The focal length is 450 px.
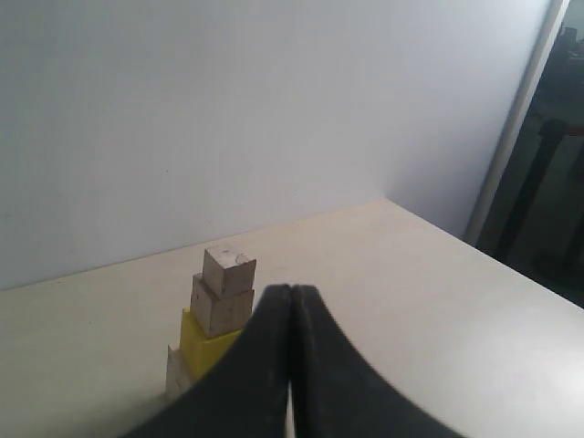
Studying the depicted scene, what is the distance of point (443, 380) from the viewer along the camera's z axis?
2.138 feet

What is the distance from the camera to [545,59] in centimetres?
139.4

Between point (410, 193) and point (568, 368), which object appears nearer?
point (568, 368)

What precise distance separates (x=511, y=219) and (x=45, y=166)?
2.039m

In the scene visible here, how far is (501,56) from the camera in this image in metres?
1.272

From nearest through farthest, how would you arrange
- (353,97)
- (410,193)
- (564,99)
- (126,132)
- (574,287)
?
(126,132)
(353,97)
(410,193)
(564,99)
(574,287)

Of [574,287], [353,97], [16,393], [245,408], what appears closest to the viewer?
[245,408]

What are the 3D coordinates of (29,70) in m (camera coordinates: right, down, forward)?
(-0.329, -0.162, 0.573)

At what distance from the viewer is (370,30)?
913mm

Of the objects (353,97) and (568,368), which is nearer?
(568,368)

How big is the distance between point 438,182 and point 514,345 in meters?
0.701

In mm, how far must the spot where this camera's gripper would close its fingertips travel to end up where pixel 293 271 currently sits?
725

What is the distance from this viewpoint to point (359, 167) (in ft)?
3.581

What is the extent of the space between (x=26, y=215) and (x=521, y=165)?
6.534 feet

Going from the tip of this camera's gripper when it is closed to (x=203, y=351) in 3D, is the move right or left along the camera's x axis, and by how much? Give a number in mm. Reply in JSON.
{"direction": "left", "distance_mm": 91}

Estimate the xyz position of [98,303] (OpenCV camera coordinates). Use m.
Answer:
(-0.291, 0.158, 0.686)

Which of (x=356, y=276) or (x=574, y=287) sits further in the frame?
(x=574, y=287)

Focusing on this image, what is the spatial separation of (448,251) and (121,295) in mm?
681

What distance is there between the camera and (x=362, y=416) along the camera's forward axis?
63mm

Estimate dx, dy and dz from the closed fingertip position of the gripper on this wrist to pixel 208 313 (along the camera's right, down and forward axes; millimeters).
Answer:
(-85, 85, 338)

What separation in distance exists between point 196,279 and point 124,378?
206 mm

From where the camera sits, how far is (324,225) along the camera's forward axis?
1.018 meters

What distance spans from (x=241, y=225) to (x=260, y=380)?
2.829 feet

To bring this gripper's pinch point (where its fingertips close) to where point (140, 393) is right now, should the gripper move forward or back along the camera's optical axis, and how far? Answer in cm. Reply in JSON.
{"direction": "forward", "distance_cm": 43.7}

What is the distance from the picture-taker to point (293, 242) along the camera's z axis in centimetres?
93.2

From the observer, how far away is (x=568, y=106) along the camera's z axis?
1892mm

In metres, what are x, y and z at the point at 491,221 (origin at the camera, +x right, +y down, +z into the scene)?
(0.787, 0.088, 1.771)
